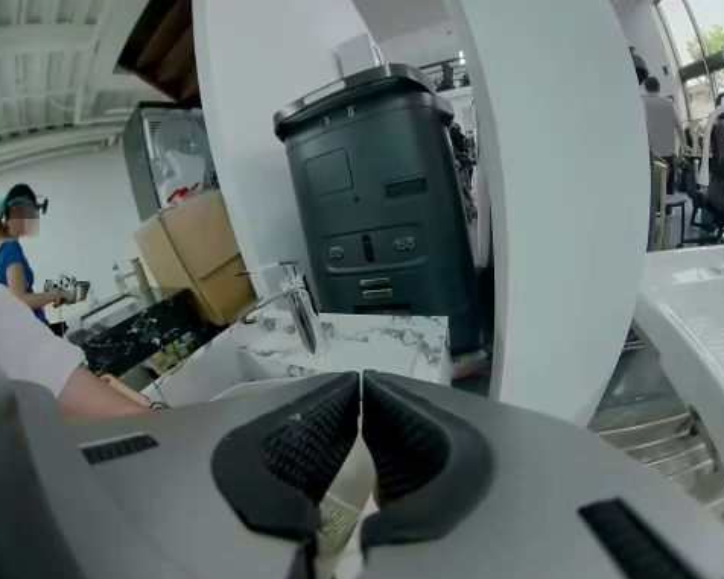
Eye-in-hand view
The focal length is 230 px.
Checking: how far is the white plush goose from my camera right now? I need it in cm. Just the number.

Not found

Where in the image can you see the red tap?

Not in the image

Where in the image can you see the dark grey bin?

(379,202)

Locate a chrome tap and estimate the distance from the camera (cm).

(298,315), 38 cm

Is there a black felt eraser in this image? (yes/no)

No

